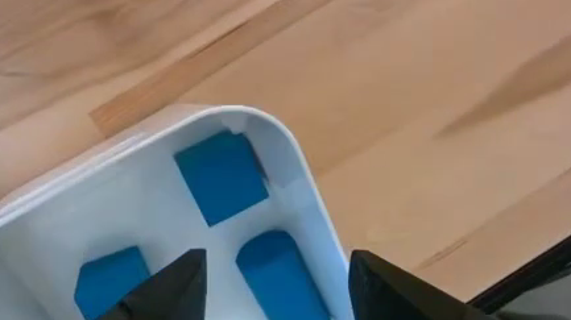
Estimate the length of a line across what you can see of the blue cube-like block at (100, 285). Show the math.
True size ~ 3.5 cm
Opposite edges: (74, 300), (144, 261)
Size in the image = sqrt((144 - 74)**2 + (300 - 261)**2) = 80 px
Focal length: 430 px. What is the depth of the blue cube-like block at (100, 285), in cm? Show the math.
Depth = focal length * true size / size in the image = 430 * 3.5 / 80 = 18.8 cm
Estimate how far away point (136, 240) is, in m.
0.213
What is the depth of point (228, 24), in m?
0.195
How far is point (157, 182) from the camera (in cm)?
20.8
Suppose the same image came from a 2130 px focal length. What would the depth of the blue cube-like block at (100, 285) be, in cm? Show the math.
Depth = focal length * true size / size in the image = 2130 * 3.5 / 80 = 93.2 cm
